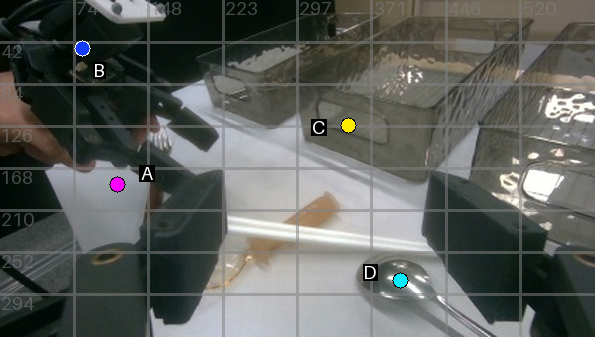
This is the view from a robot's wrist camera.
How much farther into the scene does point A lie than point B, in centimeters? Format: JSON {"value_cm": 15.9}
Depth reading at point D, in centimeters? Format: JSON {"value_cm": 19.9}
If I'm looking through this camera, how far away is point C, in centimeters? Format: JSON {"value_cm": 31.6}
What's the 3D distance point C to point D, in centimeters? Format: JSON {"value_cm": 16.7}
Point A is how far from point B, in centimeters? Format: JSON {"value_cm": 19.8}
